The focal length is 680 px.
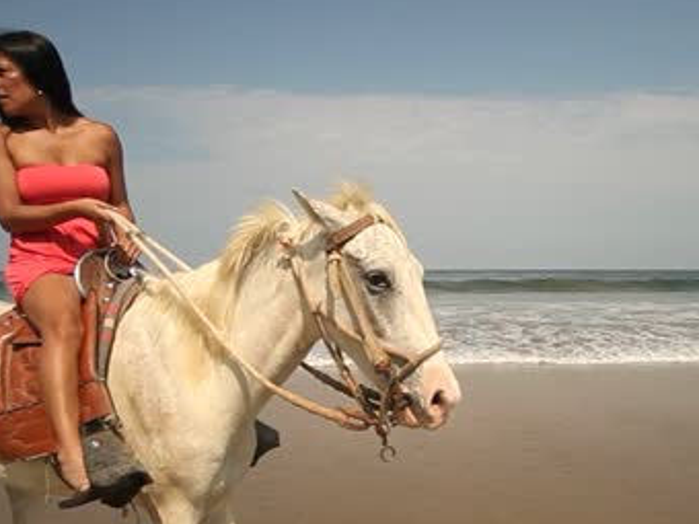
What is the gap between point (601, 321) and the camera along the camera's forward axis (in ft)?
56.8

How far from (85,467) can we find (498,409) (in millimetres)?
6060

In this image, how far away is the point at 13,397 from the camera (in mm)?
2867

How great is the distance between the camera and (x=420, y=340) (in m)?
2.19

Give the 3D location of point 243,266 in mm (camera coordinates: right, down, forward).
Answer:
(-387, 35, 2691)

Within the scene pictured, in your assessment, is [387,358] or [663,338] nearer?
[387,358]

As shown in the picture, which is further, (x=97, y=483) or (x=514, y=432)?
(x=514, y=432)

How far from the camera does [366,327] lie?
229cm

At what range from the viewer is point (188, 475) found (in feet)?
8.47

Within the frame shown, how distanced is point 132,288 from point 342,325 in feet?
3.53

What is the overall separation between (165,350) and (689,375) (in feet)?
30.7

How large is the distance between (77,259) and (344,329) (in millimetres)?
1363

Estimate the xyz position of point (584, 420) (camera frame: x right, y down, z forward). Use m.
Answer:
(2.68, 1.81, 7.29)

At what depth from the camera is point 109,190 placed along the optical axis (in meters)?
3.06

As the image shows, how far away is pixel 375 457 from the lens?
6.46 metres

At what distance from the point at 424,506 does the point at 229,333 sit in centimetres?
315

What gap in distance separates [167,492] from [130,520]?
2.98 m

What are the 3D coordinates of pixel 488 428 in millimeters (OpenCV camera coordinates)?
(1537, 1841, 7143)

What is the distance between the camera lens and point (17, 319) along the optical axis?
10.1 ft

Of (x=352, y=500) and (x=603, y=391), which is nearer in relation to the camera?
(x=352, y=500)

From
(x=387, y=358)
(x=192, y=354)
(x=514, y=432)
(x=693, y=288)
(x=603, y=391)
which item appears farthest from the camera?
(x=693, y=288)

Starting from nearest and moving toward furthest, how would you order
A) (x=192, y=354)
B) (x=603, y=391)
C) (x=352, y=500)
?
(x=192, y=354) < (x=352, y=500) < (x=603, y=391)

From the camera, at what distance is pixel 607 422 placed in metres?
7.16
